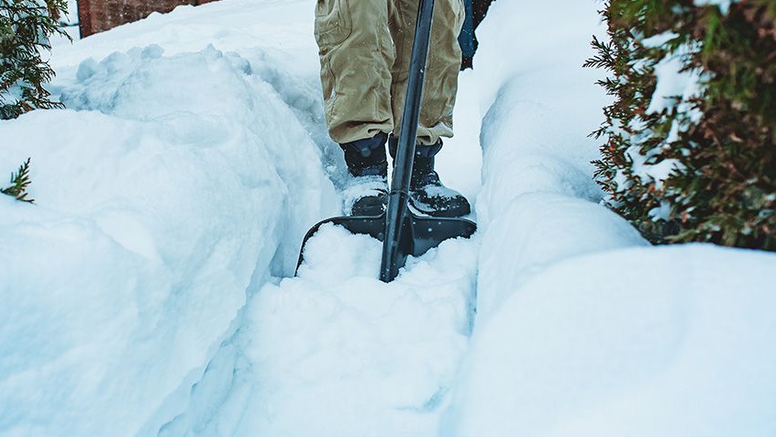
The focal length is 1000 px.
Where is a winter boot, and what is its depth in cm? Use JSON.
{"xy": [366, 176], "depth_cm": 305.9}
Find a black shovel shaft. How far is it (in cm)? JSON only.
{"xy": [409, 117], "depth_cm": 260.6}
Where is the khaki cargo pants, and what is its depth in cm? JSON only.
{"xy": [382, 41], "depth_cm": 288.5}
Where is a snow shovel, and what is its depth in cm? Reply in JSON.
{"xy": [398, 213], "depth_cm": 255.0}
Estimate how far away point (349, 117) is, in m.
2.90
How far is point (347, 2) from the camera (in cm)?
282.5
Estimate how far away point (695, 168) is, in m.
1.67
